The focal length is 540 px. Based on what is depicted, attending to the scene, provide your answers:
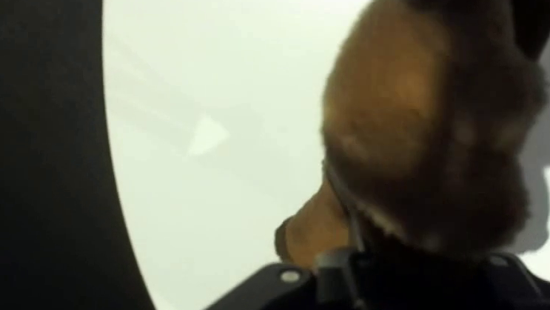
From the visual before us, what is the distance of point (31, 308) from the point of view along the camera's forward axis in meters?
1.914

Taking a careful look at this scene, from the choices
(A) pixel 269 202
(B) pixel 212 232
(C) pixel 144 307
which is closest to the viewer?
(A) pixel 269 202

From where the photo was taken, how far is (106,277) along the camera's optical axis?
168.4 centimetres

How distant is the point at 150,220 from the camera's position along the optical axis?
341 mm

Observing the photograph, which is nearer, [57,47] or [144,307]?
[57,47]

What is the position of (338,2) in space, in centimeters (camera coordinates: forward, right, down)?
(22.8, 2.7, -6.4)

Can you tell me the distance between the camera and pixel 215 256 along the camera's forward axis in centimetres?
34.2

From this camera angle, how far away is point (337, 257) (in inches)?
5.20

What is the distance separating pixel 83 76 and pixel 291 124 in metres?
1.102

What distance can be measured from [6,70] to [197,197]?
1.179 meters

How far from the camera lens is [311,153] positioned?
275 mm

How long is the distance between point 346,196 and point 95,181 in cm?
141.1

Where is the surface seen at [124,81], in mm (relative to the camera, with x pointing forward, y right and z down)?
(285, -77, -38)

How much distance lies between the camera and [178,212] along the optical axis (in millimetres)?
330

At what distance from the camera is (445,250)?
0.372ft

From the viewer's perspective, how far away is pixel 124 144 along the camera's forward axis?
31.1 centimetres

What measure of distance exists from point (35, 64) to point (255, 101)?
116.1cm

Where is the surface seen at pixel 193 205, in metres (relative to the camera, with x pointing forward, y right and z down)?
(0.322, -0.048, 0.030)

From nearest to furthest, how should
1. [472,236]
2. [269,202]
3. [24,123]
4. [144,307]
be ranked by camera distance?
1. [472,236]
2. [269,202]
3. [24,123]
4. [144,307]

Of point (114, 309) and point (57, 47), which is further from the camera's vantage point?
point (114, 309)

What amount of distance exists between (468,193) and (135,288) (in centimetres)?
168.2

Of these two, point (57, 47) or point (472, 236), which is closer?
point (472, 236)

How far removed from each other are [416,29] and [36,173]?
1541 millimetres
